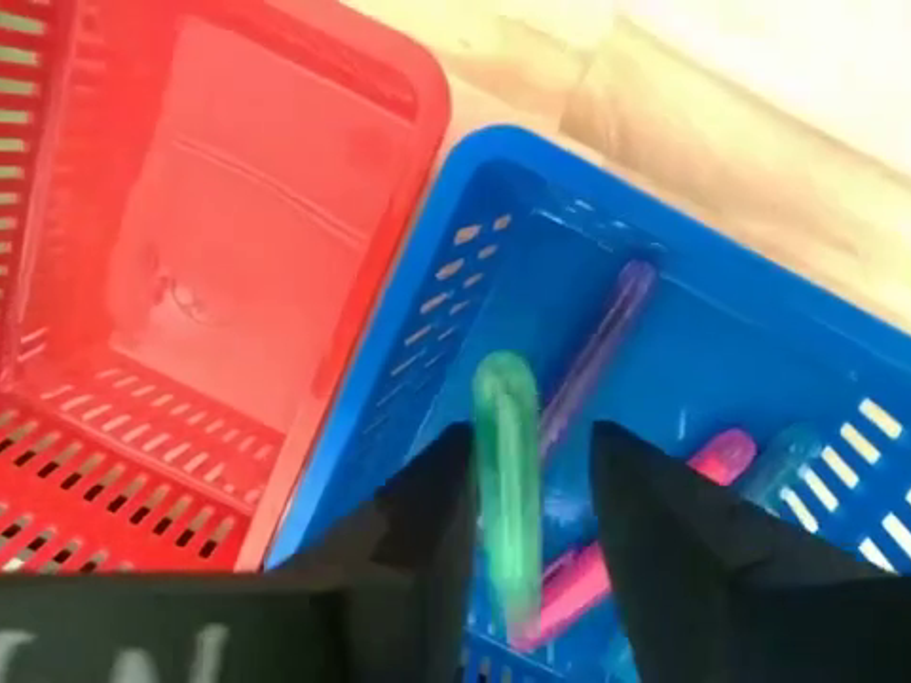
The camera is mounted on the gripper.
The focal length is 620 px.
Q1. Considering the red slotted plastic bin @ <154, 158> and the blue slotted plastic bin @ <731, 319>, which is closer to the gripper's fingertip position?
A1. blue slotted plastic bin

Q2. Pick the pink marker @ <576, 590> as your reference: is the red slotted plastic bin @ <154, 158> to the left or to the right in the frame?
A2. left

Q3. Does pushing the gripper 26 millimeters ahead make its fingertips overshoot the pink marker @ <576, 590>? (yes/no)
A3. no

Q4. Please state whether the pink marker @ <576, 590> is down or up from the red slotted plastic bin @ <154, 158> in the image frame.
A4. down

